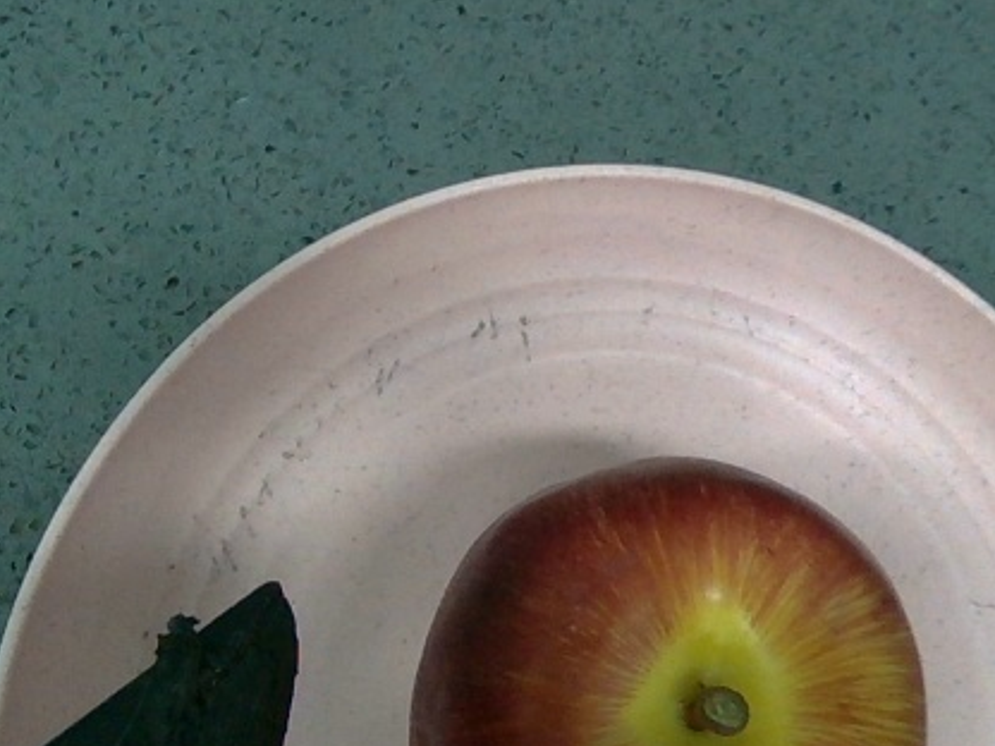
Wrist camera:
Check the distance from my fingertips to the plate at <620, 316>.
Roughly 11.4 centimeters.

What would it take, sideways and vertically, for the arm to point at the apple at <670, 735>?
0.1 centimeters to the left and 2.4 centimeters down.

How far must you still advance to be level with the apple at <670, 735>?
Roughly 0.7 centimeters.

